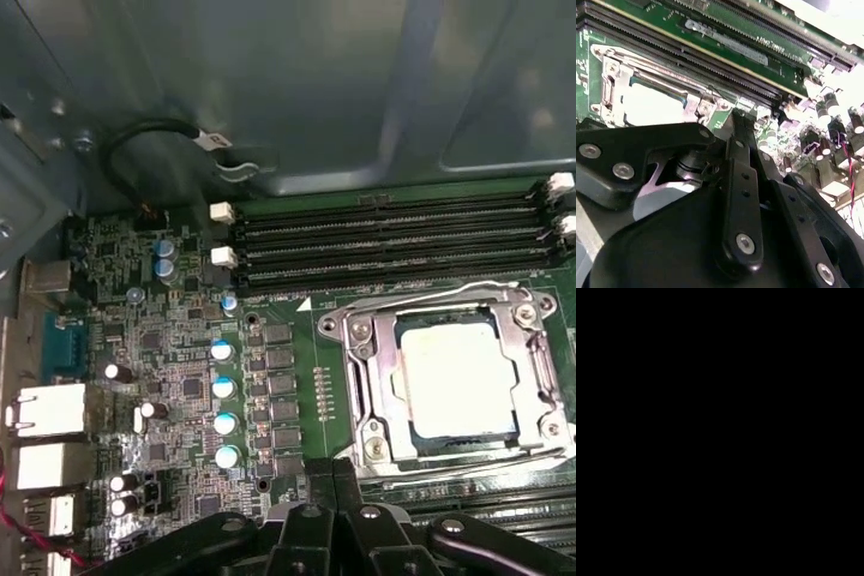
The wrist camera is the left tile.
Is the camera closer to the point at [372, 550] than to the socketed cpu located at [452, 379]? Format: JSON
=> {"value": true}
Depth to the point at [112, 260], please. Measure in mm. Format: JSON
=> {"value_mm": 214}
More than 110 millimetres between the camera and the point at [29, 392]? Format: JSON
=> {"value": true}
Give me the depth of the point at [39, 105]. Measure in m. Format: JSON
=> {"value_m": 0.147}
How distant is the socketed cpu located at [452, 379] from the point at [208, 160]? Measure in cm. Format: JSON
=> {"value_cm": 13.0}
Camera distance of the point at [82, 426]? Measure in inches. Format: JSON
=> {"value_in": 6.5}
